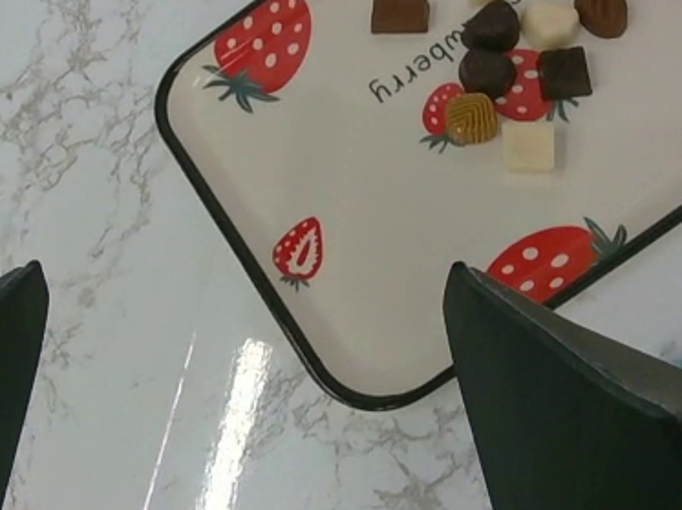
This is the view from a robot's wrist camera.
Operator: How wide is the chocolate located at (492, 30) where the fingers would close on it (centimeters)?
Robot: 3.1cm
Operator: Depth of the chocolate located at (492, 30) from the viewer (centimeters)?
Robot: 41.9cm
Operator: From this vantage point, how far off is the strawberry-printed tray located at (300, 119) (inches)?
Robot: 17.9in
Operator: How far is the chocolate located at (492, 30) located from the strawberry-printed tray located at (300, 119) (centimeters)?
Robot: 12.6cm
